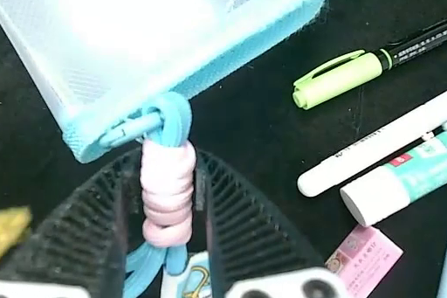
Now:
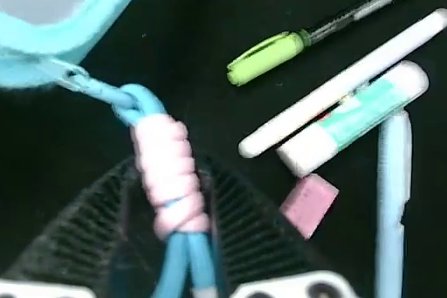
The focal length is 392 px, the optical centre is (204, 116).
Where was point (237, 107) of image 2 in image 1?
[300, 133]
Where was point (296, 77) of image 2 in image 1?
[375, 103]
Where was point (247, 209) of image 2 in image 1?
on the gripper
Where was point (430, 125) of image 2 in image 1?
out of view
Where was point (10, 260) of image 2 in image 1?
hidden
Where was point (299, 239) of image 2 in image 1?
on the gripper
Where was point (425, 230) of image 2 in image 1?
out of view
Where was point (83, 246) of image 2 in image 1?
on the gripper
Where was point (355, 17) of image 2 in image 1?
out of view
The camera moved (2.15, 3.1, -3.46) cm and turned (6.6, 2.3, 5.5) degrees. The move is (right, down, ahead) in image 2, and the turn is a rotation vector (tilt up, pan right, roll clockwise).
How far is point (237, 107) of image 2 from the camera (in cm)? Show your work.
In image 1: (300, 133)
Lens distortion: small
Corrected for the turn = (300, 133) rotated by (-6.6, -2.3, -5.5) degrees = (288, 170)
Parallax in y = 170 - 107 = 63 px
Pixels from centre = 170 - 116 = 54 px
Depth = (focal length · move down - pixels from centre · move ahead) / parallax = (392 · 3.1 - 54 · (-3.46)) / 63 = (1215.2 - (-186.84)) / 63 = 1402.04 / 63 = 22.3 cm
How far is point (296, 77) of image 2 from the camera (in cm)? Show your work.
In image 1: (375, 103)
Lens distortion: small
Corrected for the turn = (375, 103) rotated by (-6.6, -2.3, -5.5) degrees = (357, 133)
Parallax in x = 357 - 296 = 61 px
Pixels from centre = 357 - 204 = 153 px
Depth = (focal length · move right - pixels from centre · move ahead) / parallax = (392 · 2.15 - 153 · (-3.46)) / 61 = (842.8 - (-529.38)) / 61 = 1372.18 / 61 = 22.5 cm
